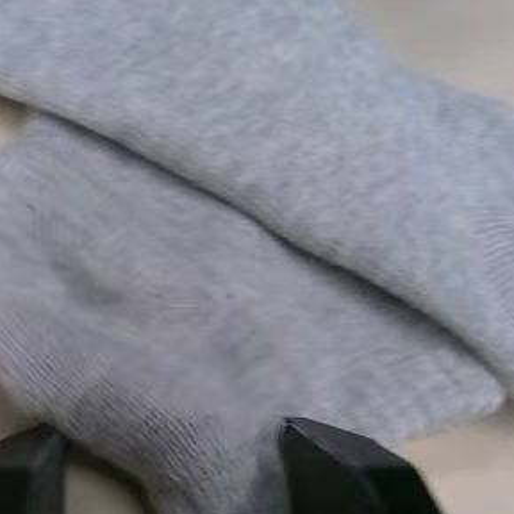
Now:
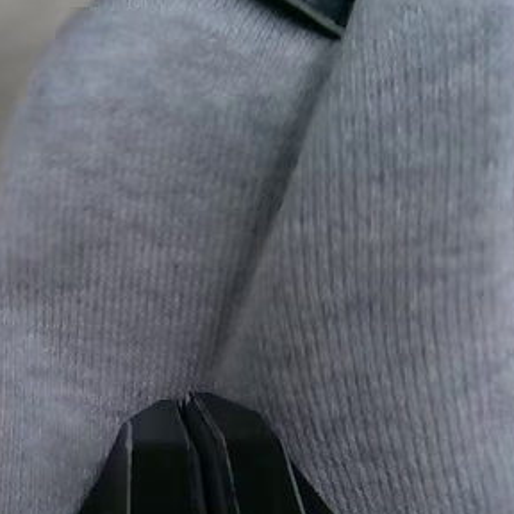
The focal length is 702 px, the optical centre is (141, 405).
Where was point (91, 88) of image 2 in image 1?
out of view
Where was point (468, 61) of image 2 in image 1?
out of view
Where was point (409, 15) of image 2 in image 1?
out of view
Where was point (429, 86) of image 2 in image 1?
out of view
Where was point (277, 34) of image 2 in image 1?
out of view
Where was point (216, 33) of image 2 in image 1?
out of view
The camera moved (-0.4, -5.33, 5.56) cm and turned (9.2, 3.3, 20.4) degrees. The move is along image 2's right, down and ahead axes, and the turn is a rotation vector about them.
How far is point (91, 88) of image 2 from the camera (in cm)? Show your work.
Same point in image 1: out of view, so can't triangulate
Depth ≈ 9.8 cm
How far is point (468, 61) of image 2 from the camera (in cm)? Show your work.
Same point in image 1: out of view, so can't triangulate
Depth ≈ 7.7 cm
